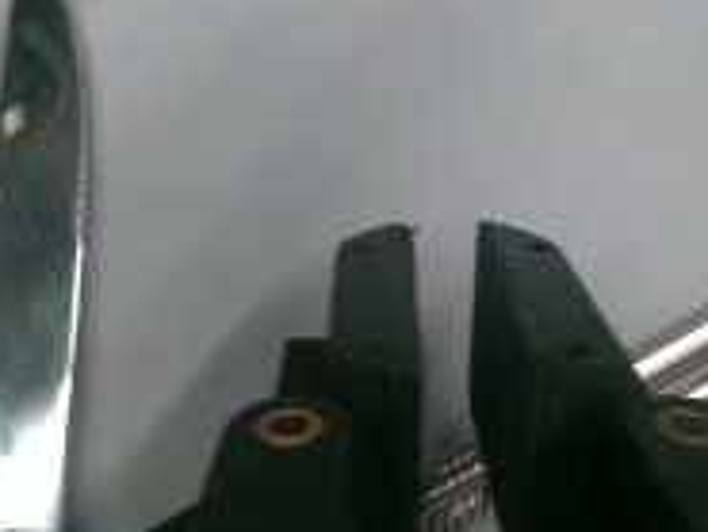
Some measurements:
I want to know how far the knife at pixel (24, 258) is from the camera.
=> Approx. 0.122 meters
When you look at this picture and think about how far things are from the camera, which would you say is nearer, the spot at pixel (556, 499) or the spot at pixel (621, 174)?
=> The spot at pixel (556, 499)
what depth is the spot at pixel (78, 243) at
=> Approx. 0.124 meters
how far past the spot at pixel (595, 323) is the spot at pixel (139, 185), depth-wise
=> Approx. 0.049 meters
